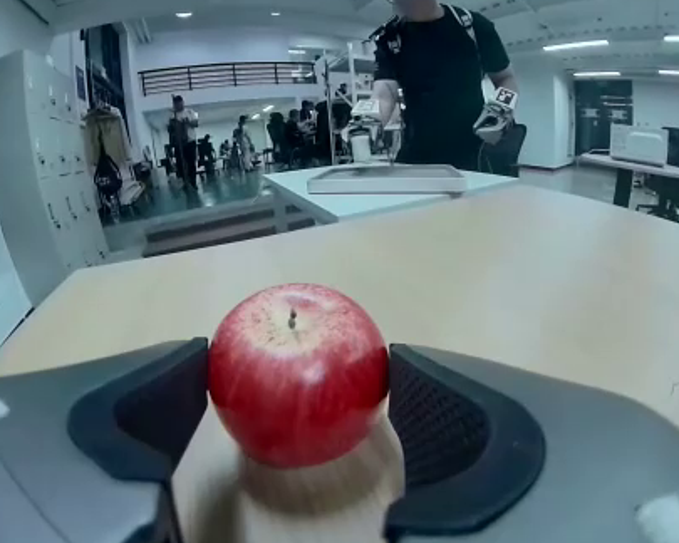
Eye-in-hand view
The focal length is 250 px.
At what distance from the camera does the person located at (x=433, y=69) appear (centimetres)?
~72.4 cm.
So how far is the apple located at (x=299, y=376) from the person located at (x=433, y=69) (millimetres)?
~1048 mm.
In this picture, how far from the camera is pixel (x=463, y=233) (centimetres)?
~34.4 cm.
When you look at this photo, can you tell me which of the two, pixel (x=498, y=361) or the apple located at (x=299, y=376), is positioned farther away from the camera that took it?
Pixel (x=498, y=361).
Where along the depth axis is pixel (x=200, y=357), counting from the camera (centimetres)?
~8.4 cm.
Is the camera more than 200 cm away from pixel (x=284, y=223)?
No.
